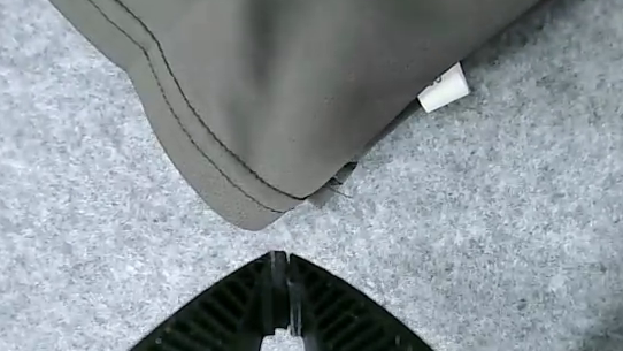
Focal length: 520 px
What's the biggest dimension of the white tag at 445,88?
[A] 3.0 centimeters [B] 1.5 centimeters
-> [B]
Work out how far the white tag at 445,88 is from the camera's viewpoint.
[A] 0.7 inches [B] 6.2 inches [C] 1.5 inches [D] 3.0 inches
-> [B]
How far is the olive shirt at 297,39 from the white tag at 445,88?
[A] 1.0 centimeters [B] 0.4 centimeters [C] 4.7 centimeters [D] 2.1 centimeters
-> [C]
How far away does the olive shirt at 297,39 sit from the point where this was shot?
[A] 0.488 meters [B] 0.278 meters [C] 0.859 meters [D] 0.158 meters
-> [D]
